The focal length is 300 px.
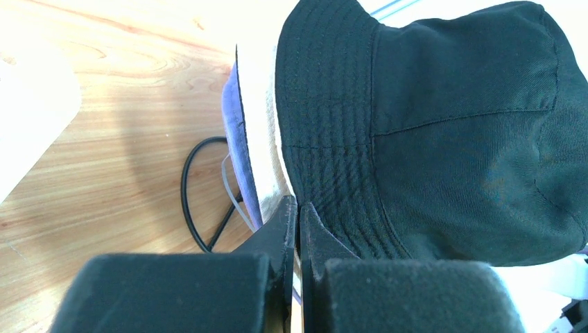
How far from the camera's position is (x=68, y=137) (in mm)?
198

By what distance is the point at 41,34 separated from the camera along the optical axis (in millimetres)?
201

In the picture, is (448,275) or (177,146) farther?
(177,146)

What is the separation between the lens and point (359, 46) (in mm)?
176

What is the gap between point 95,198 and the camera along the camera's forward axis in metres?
0.203

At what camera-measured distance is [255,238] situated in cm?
9.3

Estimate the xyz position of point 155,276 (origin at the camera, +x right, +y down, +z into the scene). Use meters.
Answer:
(-0.016, 0.012, 0.033)

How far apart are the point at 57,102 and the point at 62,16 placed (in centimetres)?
14.3

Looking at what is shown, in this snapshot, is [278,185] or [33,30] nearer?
[278,185]

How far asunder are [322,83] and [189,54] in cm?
21.9

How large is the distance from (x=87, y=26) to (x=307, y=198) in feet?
0.736

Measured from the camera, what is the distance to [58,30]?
0.211 meters

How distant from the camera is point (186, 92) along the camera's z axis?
30.6 cm

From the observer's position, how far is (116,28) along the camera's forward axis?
0.253m

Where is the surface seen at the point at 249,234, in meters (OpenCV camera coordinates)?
(-0.055, 0.071, 0.330)

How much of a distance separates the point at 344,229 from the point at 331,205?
15mm

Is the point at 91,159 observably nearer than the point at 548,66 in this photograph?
No
